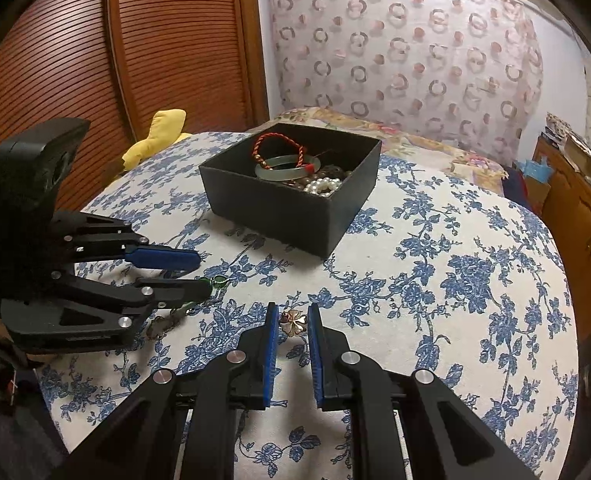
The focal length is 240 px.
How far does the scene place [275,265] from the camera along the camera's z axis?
0.182 meters

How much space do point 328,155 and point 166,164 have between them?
27.9 centimetres

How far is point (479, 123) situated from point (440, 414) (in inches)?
84.02

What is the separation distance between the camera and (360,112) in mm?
1818

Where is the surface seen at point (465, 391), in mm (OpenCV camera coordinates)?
(106, 92, 97)

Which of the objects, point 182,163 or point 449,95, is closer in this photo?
point 182,163

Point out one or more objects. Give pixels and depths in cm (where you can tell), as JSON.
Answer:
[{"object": "yellow plush", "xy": [158, 137], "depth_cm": 56.2}, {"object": "small gold flower charm", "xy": [293, 321], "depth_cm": 12.6}, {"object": "wooden slatted door", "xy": [119, 67]}]

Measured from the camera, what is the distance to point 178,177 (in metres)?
0.310

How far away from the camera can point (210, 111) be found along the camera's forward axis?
3.286 ft

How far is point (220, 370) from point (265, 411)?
0.064 m

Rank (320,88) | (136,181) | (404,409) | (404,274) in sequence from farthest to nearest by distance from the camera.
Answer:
(320,88), (136,181), (404,274), (404,409)

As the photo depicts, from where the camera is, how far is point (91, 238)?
0.410 feet

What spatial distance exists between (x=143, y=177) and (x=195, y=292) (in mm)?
297

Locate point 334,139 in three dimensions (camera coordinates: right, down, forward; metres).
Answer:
(0.042, -0.110, 0.243)

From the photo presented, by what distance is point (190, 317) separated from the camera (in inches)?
5.98

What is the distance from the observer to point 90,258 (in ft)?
0.421

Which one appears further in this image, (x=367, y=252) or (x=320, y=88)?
(x=320, y=88)

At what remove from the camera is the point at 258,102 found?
1393mm
